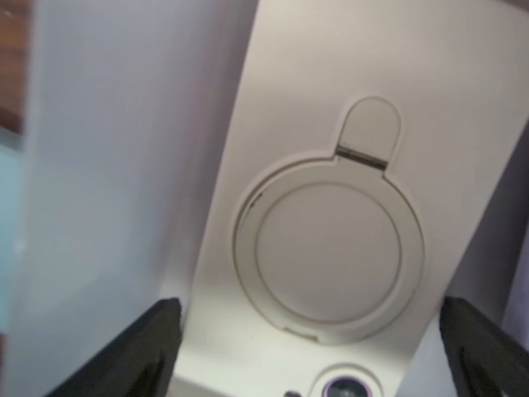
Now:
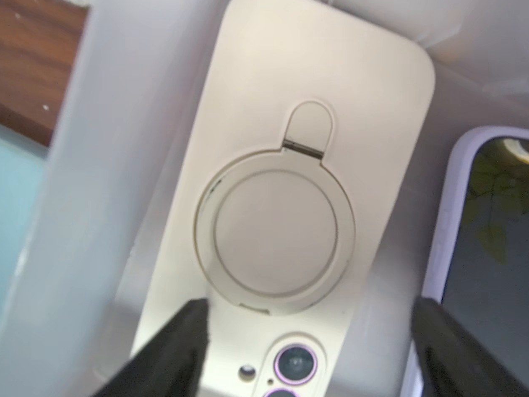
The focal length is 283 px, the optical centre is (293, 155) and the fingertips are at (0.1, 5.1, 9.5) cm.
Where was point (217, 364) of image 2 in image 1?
[257, 385]
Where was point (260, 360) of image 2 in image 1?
[307, 388]
